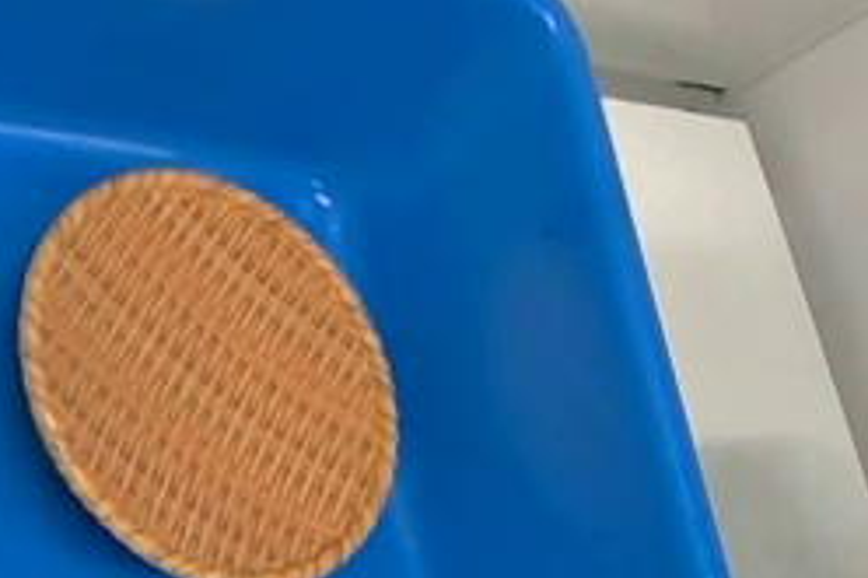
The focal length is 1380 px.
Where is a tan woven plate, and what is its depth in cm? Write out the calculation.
Pixel: (204, 366)
Edge pixels: (85, 198), (332, 568)
Apparent span = sqrt((332 - 85)**2 + (568 - 198)**2) = 445 px
Real span ~ 17.4 cm
Distance from the camera = focal length * real span / apparent span = 1380 * 17.4 / 445 = 54.0 cm
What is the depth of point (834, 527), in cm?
84.9
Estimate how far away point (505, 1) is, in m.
0.569
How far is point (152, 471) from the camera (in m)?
0.518
